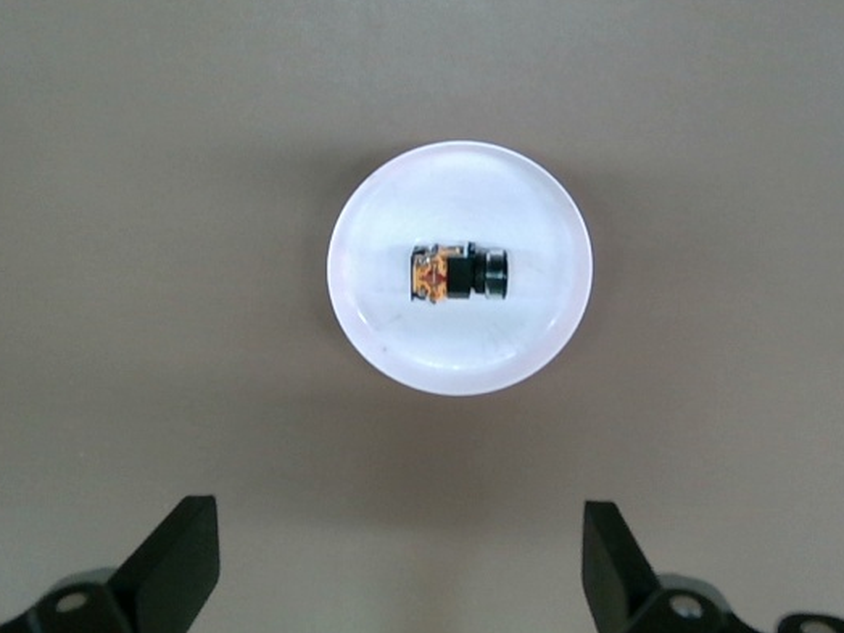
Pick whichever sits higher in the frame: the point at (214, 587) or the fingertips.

In the frame, the fingertips appear higher than the point at (214, 587).

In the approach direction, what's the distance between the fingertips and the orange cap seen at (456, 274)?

About 10.4in along the axis.

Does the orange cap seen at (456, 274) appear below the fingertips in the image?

No.

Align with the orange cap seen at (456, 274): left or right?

I'm going with right.

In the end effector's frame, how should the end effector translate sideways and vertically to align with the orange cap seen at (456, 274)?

It's 0.8in to the right and 1.5in up in the gripper's frame.

